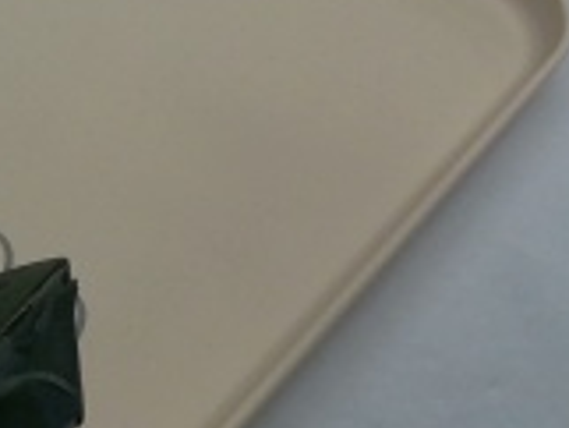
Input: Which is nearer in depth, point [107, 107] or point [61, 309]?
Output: Point [61, 309]
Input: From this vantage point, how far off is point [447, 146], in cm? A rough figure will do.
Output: 20 cm
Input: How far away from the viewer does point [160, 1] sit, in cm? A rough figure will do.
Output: 22 cm
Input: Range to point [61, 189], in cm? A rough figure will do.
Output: 18 cm
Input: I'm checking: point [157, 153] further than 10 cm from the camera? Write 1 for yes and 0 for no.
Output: 1
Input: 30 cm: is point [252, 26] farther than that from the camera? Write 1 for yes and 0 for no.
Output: 0
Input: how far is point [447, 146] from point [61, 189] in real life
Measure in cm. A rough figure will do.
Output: 10 cm
